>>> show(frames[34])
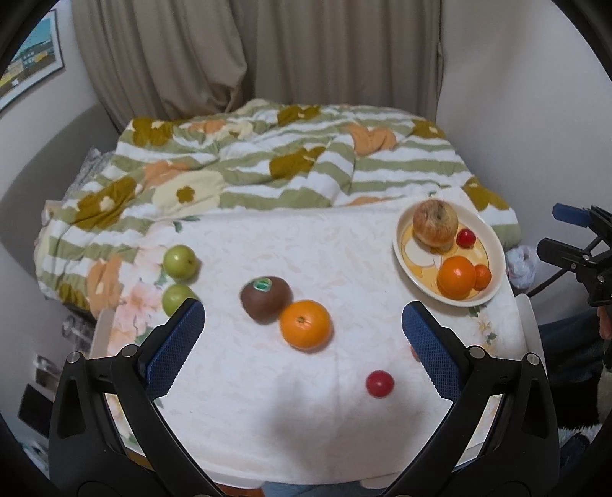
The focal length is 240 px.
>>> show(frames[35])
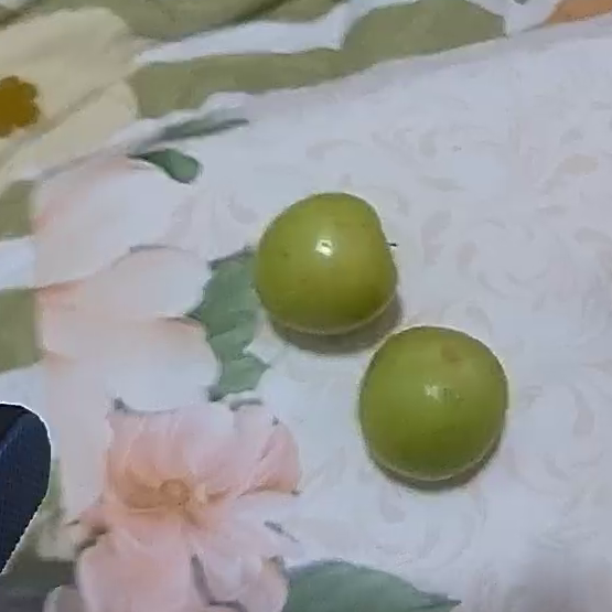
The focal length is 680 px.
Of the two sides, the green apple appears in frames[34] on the left.
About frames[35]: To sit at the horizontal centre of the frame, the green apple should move left.
